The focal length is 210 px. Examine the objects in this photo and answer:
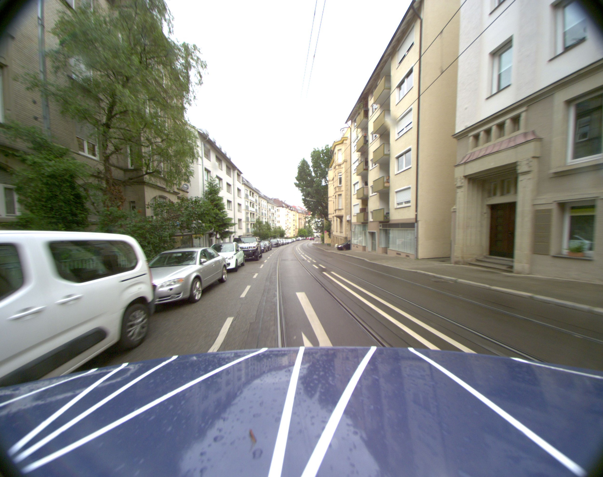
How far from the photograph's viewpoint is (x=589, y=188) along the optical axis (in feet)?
20.1

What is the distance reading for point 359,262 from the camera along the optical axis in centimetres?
1480

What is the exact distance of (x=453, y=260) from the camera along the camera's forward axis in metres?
10.8

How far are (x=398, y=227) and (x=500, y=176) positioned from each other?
307 inches

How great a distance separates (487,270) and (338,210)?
24685 mm

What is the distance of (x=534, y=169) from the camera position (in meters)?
7.26

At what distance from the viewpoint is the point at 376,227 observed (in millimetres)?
20311

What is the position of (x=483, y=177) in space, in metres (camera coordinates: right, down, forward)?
(7.93, -2.76, 9.27)

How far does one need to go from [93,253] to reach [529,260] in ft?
38.7

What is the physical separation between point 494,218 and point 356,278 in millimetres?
7112

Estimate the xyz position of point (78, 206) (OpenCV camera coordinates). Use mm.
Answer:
(-10639, -1608, 10031)

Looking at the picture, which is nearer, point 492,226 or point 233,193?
point 492,226

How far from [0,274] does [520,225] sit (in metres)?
12.1

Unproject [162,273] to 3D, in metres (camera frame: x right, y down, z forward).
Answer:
(-3.67, 0.86, 5.56)

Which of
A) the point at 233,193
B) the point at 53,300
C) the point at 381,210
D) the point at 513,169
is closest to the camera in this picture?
the point at 53,300

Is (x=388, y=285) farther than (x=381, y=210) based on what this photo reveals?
No

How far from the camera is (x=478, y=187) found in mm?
9773

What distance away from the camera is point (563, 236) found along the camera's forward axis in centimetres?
688

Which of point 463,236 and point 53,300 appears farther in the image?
point 463,236

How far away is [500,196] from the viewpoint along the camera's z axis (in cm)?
920

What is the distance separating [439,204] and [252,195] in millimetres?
49773

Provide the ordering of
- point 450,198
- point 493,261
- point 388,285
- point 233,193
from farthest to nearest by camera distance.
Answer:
point 233,193 > point 450,198 > point 493,261 > point 388,285

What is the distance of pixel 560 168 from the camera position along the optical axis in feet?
22.1
